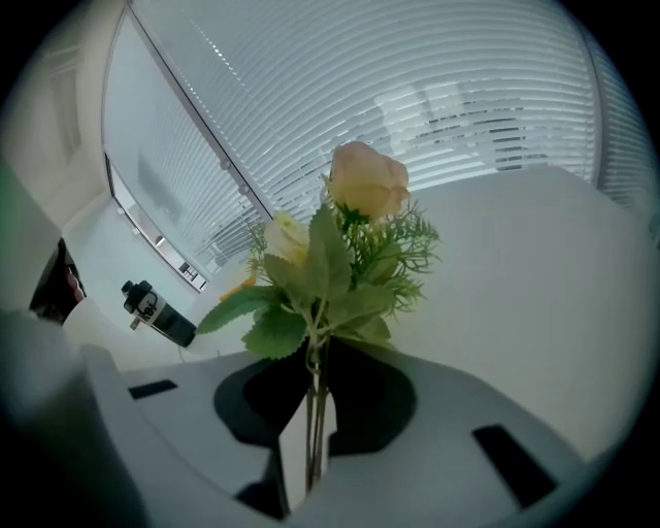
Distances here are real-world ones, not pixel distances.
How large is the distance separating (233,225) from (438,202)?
0.690 meters

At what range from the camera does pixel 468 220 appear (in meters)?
0.180

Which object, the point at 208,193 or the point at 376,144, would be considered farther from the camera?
the point at 208,193

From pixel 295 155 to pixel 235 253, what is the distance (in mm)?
585

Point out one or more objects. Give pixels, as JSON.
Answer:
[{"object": "flowers", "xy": [345, 232]}]

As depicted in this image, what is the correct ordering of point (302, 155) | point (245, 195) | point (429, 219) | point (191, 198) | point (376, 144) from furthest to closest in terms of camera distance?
point (191, 198) → point (245, 195) → point (302, 155) → point (376, 144) → point (429, 219)

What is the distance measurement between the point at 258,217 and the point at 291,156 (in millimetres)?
249

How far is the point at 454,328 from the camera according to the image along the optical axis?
11.3 centimetres

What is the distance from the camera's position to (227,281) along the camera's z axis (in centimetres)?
46.9

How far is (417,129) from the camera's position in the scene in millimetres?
234

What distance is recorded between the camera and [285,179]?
403 mm

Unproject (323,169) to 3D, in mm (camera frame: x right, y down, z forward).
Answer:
(-11, -231, 357)

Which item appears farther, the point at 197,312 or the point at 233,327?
the point at 197,312

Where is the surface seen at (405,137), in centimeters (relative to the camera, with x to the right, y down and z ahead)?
(16.2, -25.9, 25.4)

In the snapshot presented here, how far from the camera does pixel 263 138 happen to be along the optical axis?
0.328 metres

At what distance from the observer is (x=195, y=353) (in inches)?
10.93

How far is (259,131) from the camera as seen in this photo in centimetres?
31.5

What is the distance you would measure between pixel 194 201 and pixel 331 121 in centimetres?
66.1
